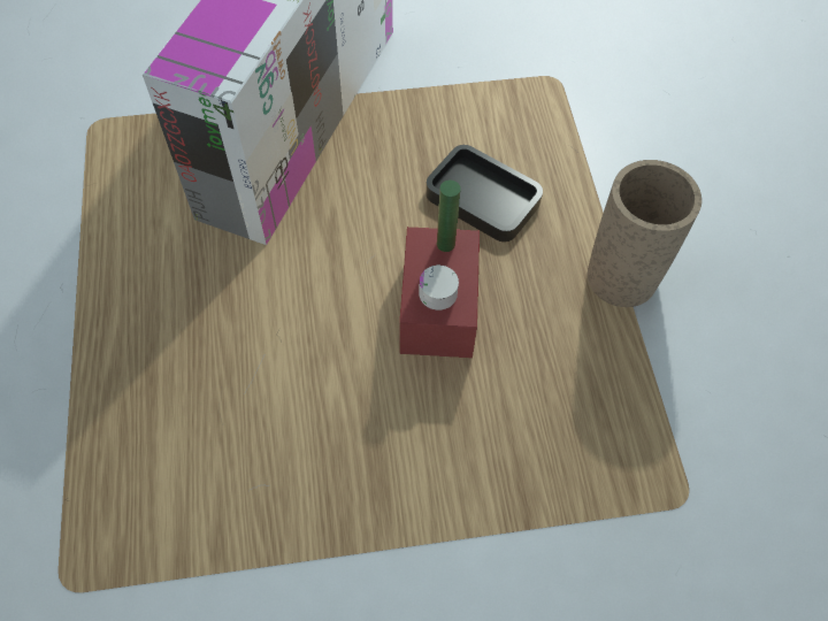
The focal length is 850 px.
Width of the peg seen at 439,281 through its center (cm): 2
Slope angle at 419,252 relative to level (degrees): 0
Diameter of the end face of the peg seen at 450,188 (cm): 1
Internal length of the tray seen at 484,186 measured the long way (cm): 6
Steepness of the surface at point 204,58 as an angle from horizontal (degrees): 0
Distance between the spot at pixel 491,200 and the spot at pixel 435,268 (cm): 10
